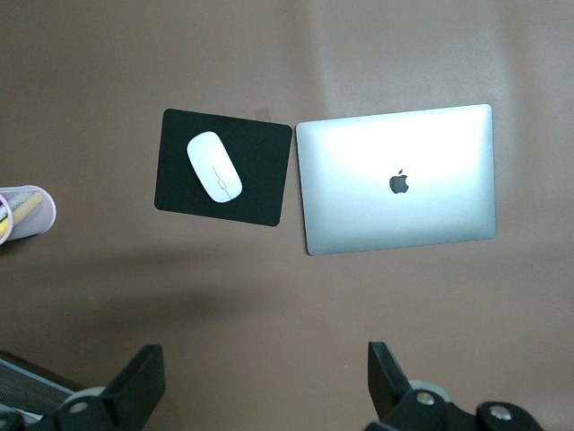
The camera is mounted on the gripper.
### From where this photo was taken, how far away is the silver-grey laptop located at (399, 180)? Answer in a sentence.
I'd estimate 0.545m.

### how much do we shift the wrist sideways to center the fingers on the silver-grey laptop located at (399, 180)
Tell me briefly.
About 0.182m right, I think.

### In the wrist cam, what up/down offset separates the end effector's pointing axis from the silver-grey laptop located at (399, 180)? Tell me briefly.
Estimate: 0.090m up.

